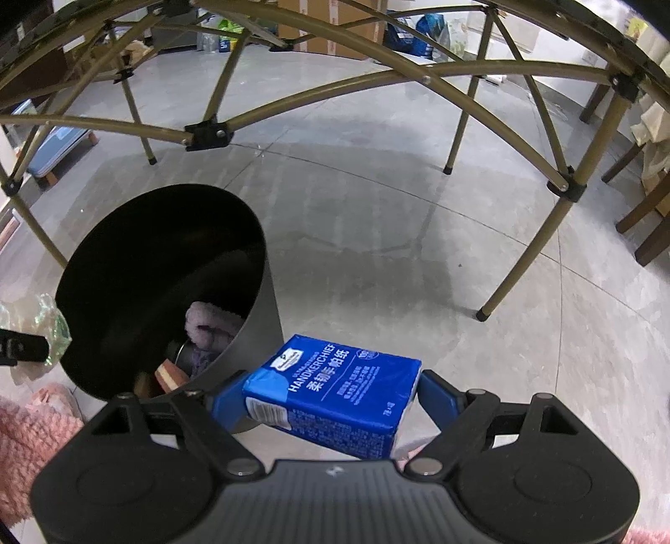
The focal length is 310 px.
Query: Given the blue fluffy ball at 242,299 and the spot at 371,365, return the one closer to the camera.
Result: I can't tell, because I don't see any blue fluffy ball.
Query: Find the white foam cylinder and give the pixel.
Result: I can't tell, because I don't see any white foam cylinder.
Query: Are the camera and the grey tiled floor at 419,251 more than 340 mm apart?
Result: Yep.
Query: Where in the image do you see a blue handkerchief tissue pack, and how far from the camera (in millimetres)?
Result: 331,393, 117 mm
